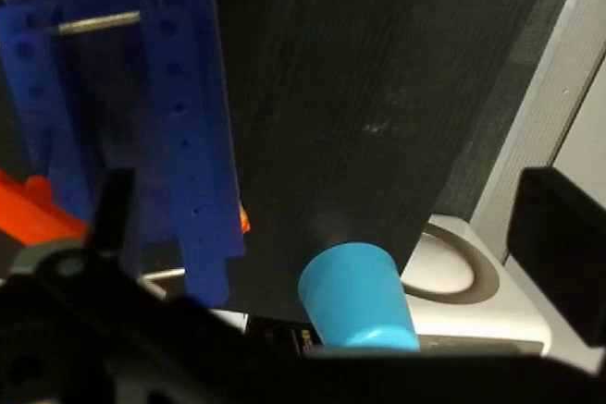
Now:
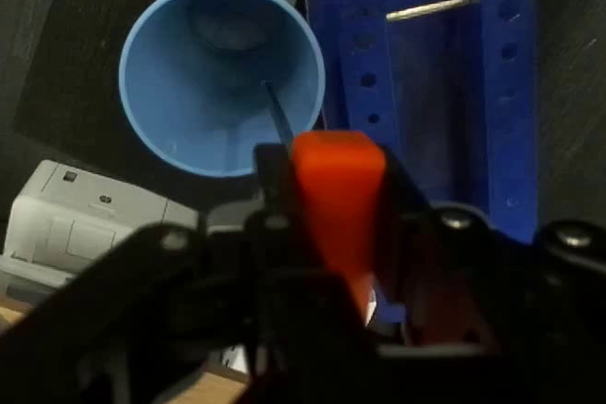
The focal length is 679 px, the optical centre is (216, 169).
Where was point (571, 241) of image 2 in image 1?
on the gripper
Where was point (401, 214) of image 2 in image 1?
on the gripper
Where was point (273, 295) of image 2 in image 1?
on the gripper
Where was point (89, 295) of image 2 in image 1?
on the gripper
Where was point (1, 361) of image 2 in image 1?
on the gripper
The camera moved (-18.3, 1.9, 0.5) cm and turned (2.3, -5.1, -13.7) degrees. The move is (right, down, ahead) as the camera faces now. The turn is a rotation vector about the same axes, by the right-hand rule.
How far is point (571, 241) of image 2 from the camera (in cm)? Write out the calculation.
In image 1: it moves with the camera, so can't triangulate
Estimated depth ≈ 12.0 cm
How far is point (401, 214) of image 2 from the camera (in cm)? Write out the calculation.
In image 1: it moves with the camera, so can't triangulate
Estimated depth ≈ 14.0 cm
